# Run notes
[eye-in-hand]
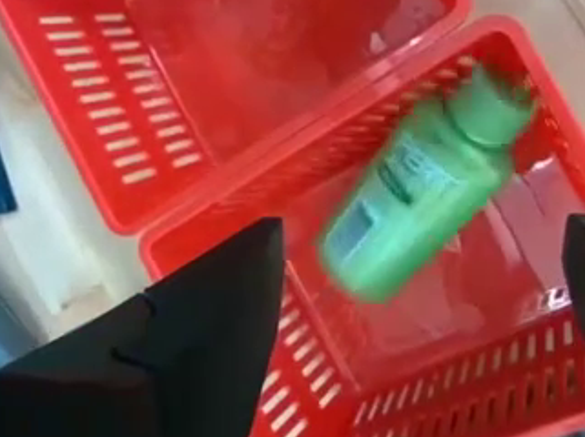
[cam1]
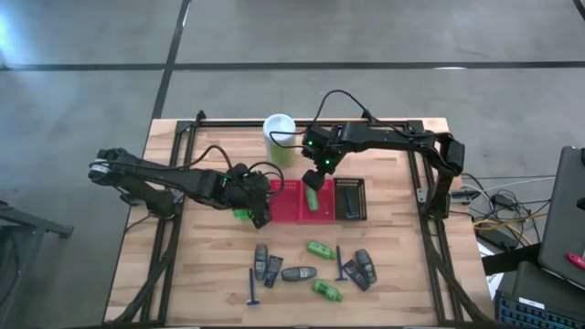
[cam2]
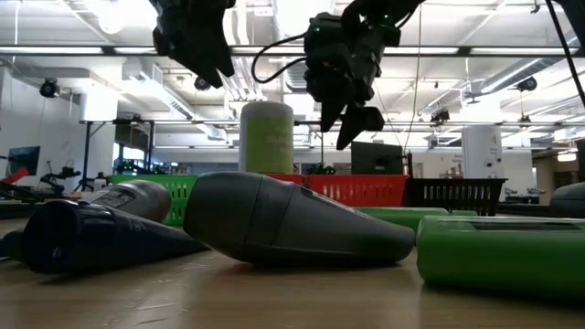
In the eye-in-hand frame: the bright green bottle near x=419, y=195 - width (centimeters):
3.7
